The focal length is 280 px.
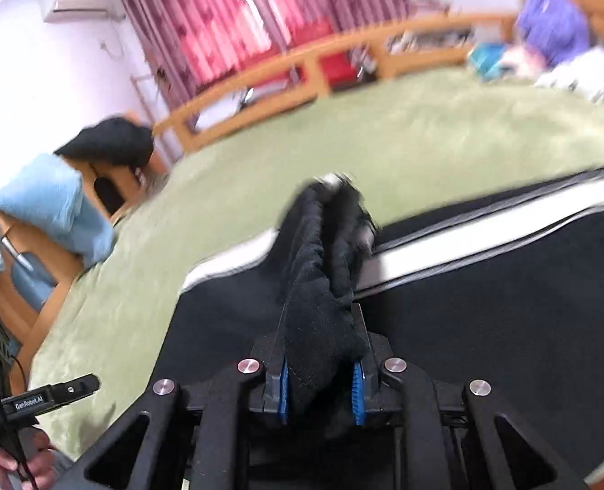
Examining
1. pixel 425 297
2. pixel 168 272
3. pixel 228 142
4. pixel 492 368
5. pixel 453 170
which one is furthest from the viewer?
pixel 228 142

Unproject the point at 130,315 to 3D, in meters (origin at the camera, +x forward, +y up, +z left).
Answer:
(0.415, -0.124, 0.303)

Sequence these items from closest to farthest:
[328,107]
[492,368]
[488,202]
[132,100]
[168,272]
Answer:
[492,368], [488,202], [168,272], [328,107], [132,100]

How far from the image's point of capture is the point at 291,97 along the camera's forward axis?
1057mm

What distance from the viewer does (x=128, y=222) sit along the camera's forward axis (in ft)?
3.040

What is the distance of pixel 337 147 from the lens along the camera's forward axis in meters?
0.613

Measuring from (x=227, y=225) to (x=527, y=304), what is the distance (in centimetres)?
48.4

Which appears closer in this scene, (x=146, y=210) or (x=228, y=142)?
(x=146, y=210)

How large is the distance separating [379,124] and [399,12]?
2131 mm

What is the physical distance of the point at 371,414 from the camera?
6.1cm

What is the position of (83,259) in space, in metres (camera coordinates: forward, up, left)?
(0.742, -0.052, 0.751)

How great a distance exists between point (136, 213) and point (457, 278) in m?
1.114

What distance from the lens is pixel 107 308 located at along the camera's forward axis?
0.474m

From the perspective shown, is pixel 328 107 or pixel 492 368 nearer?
pixel 492 368

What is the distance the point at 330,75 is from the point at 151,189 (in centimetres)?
140.6

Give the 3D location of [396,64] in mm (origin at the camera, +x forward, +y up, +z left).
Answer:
(930, 745, -375)

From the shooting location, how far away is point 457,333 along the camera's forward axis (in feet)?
0.491

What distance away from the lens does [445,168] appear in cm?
38.1

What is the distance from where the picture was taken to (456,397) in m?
0.061

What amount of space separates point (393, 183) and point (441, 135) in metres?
0.195

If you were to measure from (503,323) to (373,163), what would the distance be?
15.83 inches

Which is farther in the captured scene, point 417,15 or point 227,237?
point 417,15

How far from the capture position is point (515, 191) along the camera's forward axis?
20.7cm
